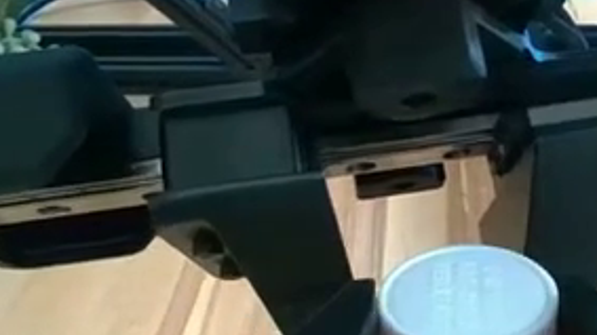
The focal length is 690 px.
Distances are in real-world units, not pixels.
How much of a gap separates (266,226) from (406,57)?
3.7 centimetres

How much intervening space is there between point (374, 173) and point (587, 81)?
4.4cm

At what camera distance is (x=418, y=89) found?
0.111 m

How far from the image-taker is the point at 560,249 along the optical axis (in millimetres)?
124

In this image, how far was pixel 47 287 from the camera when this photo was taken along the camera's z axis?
1.151ft

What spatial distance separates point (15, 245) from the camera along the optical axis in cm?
13.2

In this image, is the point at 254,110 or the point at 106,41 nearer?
the point at 254,110

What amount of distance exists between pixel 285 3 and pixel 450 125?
0.036m

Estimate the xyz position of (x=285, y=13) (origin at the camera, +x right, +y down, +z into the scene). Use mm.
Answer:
(-2, -26, 117)

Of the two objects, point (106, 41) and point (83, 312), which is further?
point (106, 41)

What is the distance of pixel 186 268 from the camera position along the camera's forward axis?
0.351 metres

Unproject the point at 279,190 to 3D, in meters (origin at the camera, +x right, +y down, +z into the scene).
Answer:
(-0.003, 0.004, 0.114)

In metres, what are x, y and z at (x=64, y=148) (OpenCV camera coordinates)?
(-0.034, -0.003, 0.108)

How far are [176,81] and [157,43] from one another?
0.050 meters

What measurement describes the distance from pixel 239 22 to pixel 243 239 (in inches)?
1.43

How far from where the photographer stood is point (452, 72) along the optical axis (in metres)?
0.111

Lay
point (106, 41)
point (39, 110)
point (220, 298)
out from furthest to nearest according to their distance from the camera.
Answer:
point (106, 41)
point (220, 298)
point (39, 110)

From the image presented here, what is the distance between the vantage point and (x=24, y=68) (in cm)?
11.1

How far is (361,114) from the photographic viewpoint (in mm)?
123

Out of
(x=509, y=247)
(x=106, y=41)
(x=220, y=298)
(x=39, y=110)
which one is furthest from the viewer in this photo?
(x=106, y=41)

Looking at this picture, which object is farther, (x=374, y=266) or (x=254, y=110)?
(x=374, y=266)

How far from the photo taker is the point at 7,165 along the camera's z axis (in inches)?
4.18

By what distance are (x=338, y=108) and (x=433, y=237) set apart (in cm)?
23.9
